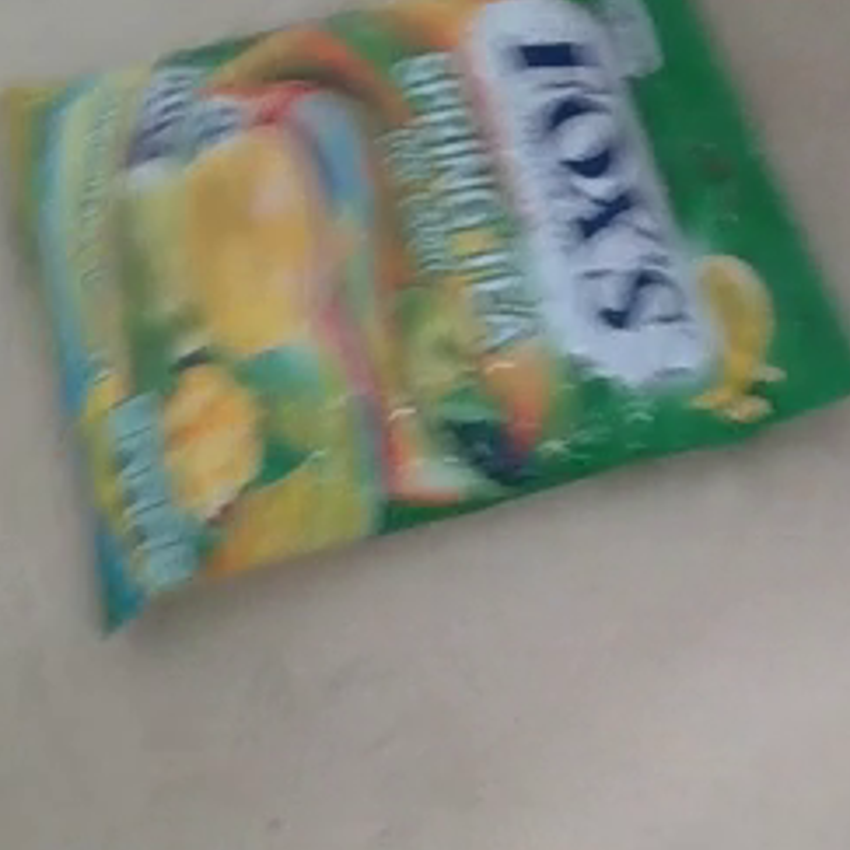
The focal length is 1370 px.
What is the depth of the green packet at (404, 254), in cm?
30.0
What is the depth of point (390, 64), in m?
0.298
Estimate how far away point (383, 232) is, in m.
0.284
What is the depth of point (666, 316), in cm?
28.7
